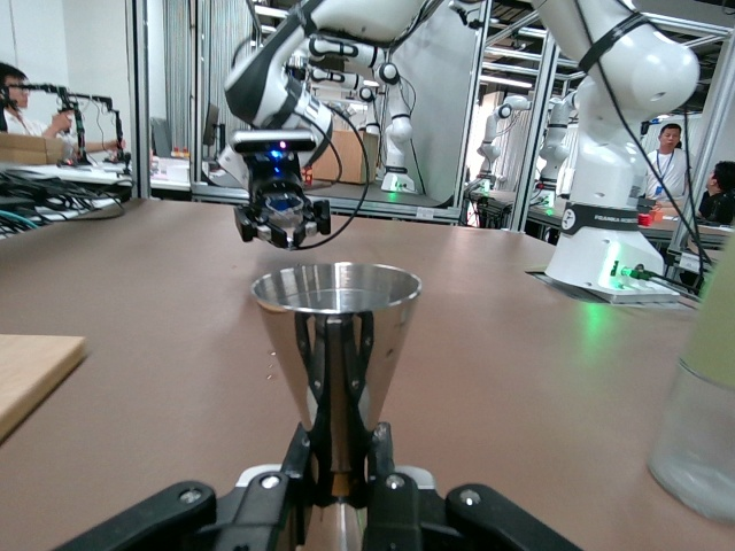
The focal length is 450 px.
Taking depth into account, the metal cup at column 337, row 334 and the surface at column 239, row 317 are 16.7 in apart.
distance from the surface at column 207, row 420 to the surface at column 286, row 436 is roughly 2.3 in
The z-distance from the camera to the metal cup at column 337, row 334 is 4.1 in.
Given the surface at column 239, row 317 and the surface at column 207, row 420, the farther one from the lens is the surface at column 239, row 317.
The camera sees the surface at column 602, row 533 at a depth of 9.8 in.
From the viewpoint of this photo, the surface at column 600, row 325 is 24.3 in away.
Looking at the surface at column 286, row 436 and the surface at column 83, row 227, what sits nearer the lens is the surface at column 286, row 436.
